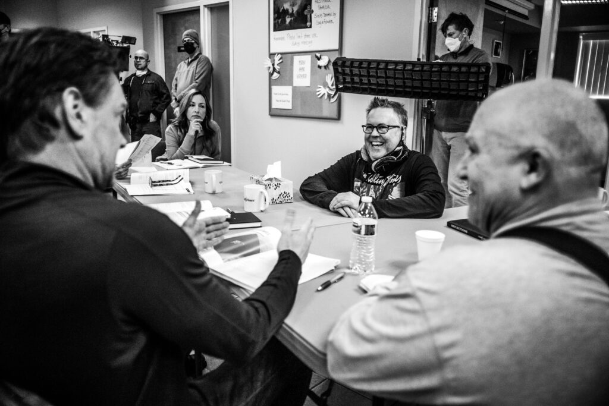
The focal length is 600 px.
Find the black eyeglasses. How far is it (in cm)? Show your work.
Pixel: (378, 128)
Edges: (361, 129), (401, 126)
Apparent span = √((401 - 361)² + (129 - 126)²) = 40 px
Actual span ≈ 14.9 cm
Distance from the camera = focal length · actual span / apparent span = 600 · 14.9 / 40 = 223.5 cm
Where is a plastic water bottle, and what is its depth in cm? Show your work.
Pixel: (363, 238)
Edges: (360, 274), (367, 196)
Apparent span = √((367 - 360)² + (274 - 196)²) = 78 px
Actual span ≈ 19.1 cm
Distance from the camera = focal length · actual span / apparent span = 600 · 19.1 / 78 = 146.9 cm
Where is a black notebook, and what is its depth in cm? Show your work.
Pixel: (467, 228)
Edges: (449, 221), (487, 236)
Apparent span = √((487 - 449)² + (236 - 221)²) = 41 px
Actual span ≈ 12.2 cm
Distance from the camera = focal length · actual span / apparent span = 600 · 12.2 / 41 = 178.5 cm
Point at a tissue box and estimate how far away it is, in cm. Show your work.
Pixel: (276, 188)
Edges: (251, 175), (294, 198)
Apparent span = √((294 - 251)² + (198 - 175)²) = 49 px
Actual span ≈ 17.1 cm
Distance from the camera = focal length · actual span / apparent span = 600 · 17.1 / 49 = 209.4 cm
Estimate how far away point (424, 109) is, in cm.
292.5
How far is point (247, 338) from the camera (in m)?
1.099
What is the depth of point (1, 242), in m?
0.992
